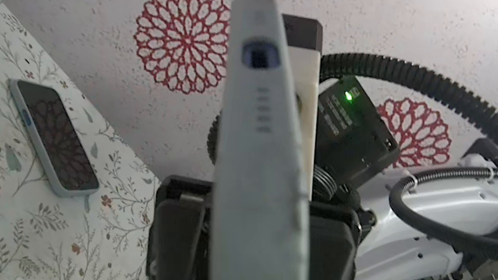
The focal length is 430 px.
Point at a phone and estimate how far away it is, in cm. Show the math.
Position in the image: (39, 103)
Endpoints: (29, 82), (80, 195)
Size in the image = sqrt((80 - 29)^2 + (195 - 82)^2) = 124 px
True size: about 14.6 cm
Depth = focal length * true size / size in the image = 430 * 14.6 / 124 = 50.6 cm
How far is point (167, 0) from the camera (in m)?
0.663
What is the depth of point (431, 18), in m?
0.692
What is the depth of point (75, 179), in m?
0.487
